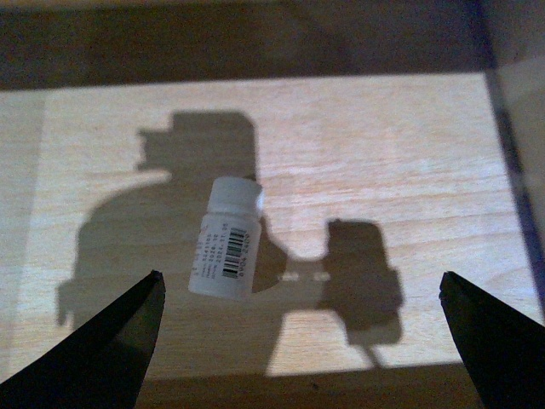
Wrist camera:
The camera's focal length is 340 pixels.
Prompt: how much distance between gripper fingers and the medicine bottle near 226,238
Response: 6.1 centimetres.

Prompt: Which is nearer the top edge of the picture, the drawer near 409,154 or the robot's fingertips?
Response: The drawer near 409,154.

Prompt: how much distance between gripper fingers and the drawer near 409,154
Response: 13.3 centimetres.

